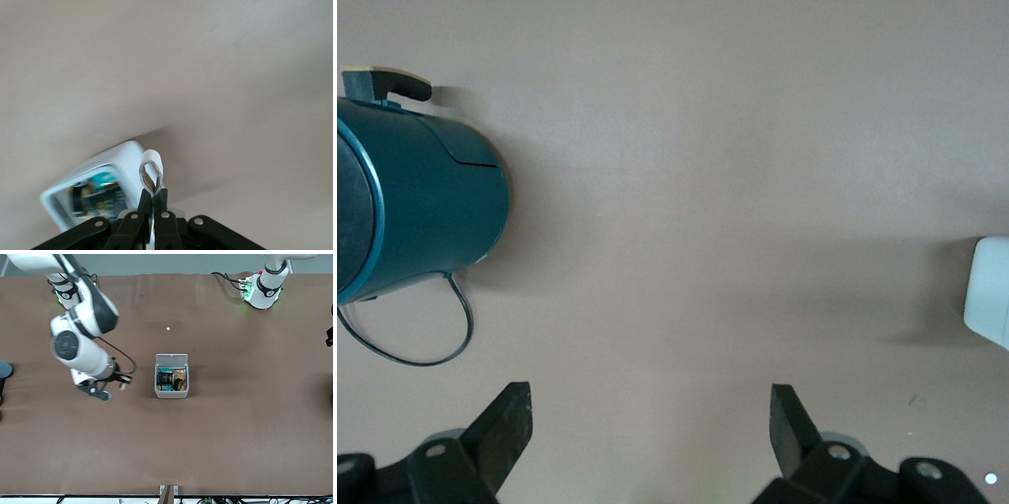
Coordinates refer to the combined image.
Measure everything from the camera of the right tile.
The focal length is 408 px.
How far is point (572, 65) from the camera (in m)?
0.583
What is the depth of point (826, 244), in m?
0.606
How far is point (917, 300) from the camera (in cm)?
61.2
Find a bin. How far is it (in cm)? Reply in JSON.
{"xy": [989, 298], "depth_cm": 54.6}
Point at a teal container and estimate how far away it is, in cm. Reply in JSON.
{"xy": [416, 216], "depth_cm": 42.2}
